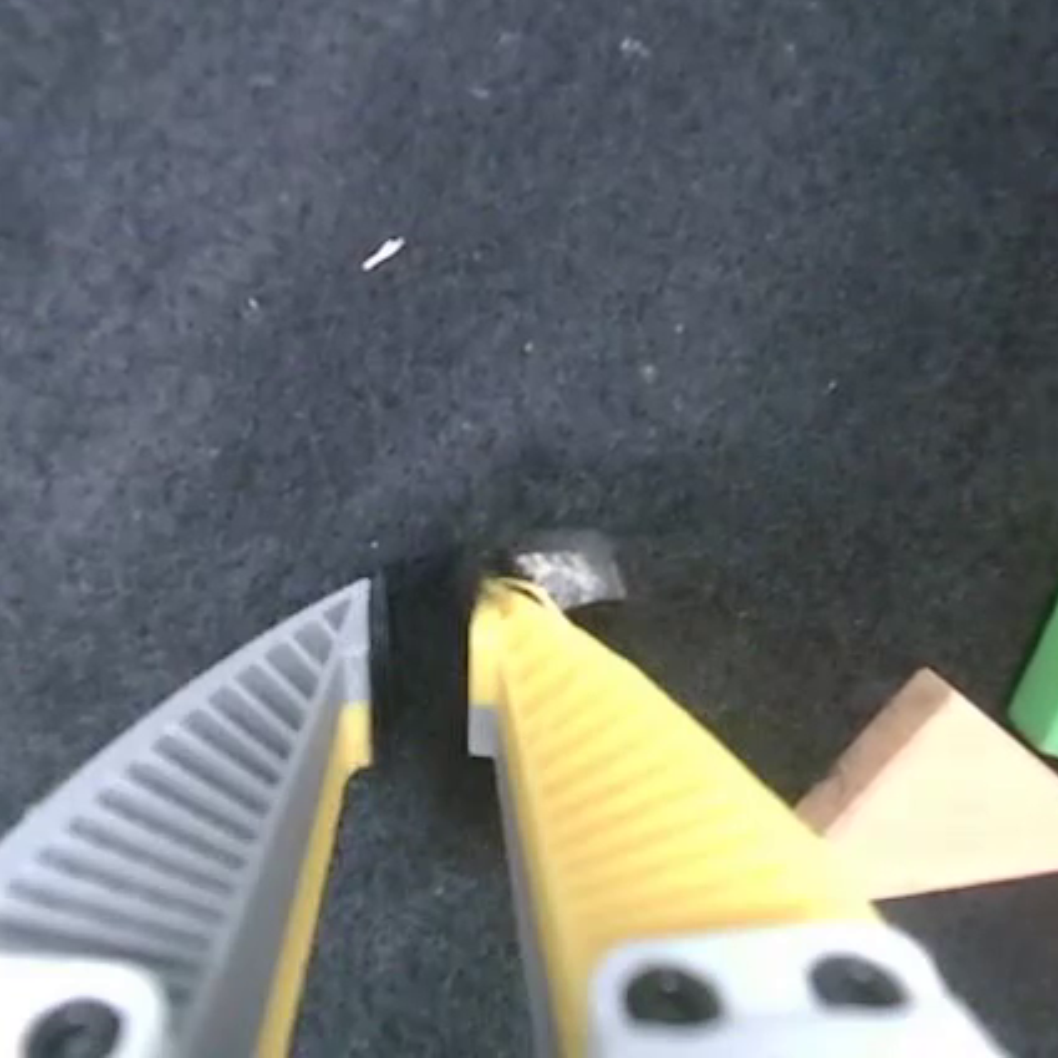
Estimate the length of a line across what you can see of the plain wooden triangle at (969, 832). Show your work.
Physical span: about 2.1 cm
Opposite edges: (919, 893), (1034, 755)
Apparent span = sqrt((1034 - 919)^2 + (893 - 755)^2) = 180 px
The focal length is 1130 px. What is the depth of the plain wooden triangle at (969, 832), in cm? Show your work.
Distance from the camera = focal length * physical span / apparent span = 1130 * 2.1 / 180 = 13.2 cm
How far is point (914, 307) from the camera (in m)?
0.119
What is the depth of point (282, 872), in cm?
9.0
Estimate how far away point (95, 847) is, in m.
0.085
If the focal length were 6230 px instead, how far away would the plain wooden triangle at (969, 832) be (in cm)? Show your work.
Distance from the camera = focal length * physical span / apparent span = 6230 * 2.1 / 180 = 72.7 cm
